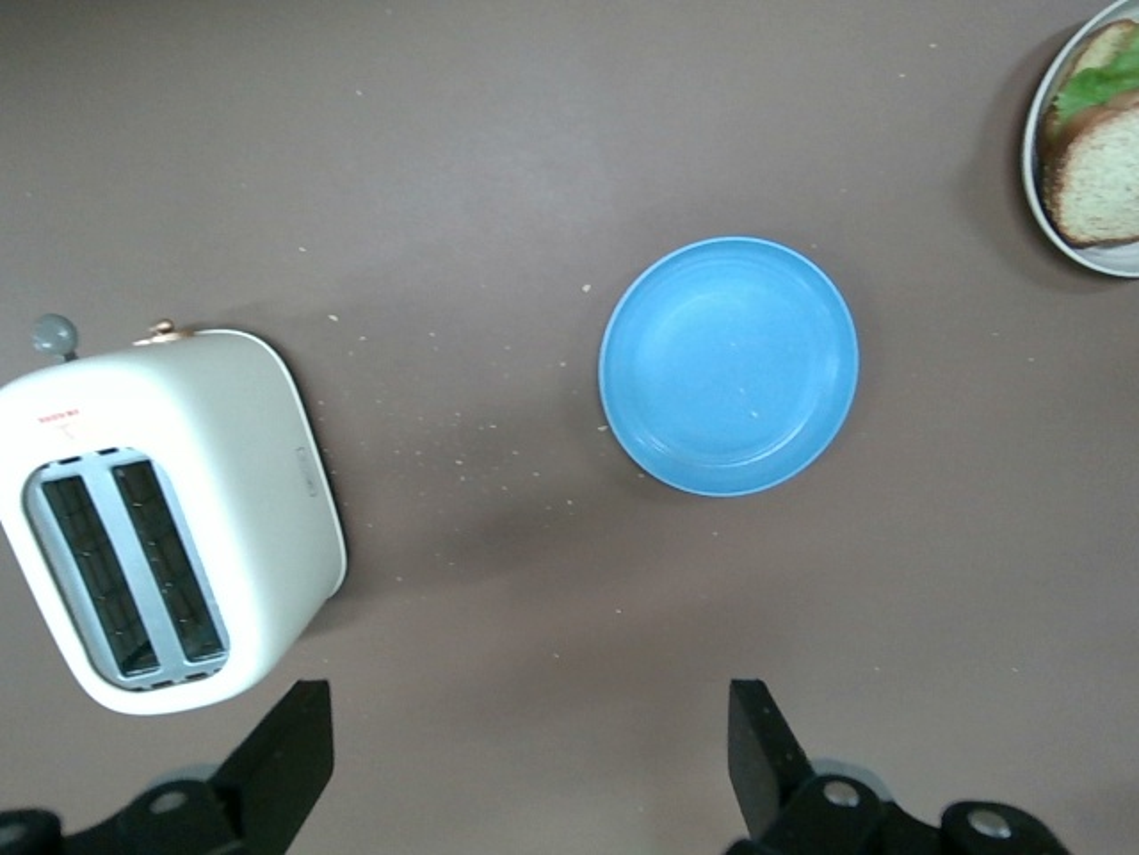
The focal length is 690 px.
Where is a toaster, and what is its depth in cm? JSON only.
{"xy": [168, 508], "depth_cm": 42.5}
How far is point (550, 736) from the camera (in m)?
0.624
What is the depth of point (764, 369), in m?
0.546
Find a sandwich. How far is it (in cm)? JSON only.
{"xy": [1090, 125], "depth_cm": 48.5}
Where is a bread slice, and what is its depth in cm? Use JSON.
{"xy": [1093, 173], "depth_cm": 49.6}
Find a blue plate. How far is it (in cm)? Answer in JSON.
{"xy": [730, 348], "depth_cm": 54.1}
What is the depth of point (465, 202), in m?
0.517
